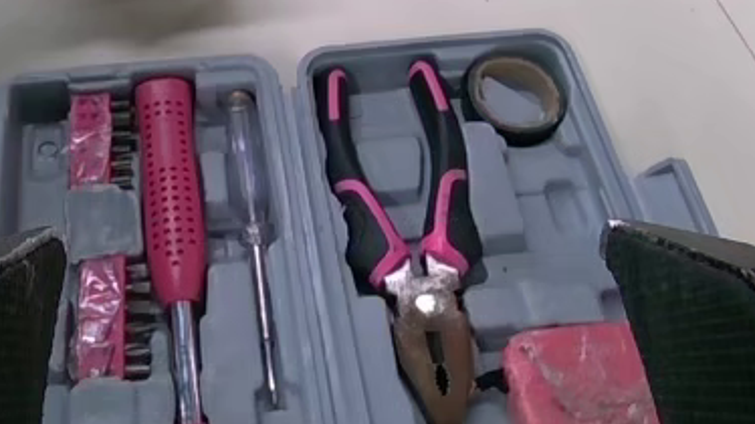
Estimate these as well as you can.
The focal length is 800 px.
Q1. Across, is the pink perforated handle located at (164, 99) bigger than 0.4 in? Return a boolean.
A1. true

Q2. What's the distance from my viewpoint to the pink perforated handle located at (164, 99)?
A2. It's 13.0 in away.

